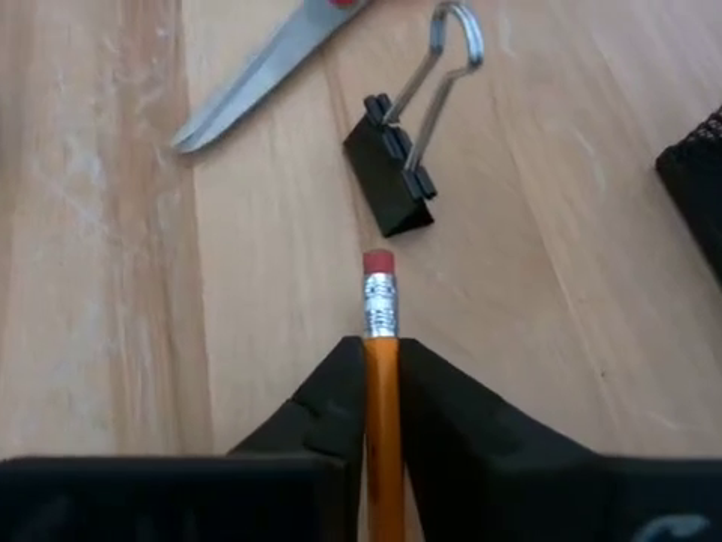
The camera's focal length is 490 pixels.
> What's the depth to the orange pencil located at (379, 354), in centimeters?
10.0
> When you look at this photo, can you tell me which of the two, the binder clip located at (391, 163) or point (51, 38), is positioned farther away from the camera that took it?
point (51, 38)
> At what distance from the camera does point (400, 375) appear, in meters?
0.094
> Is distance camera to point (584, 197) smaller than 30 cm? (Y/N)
Y
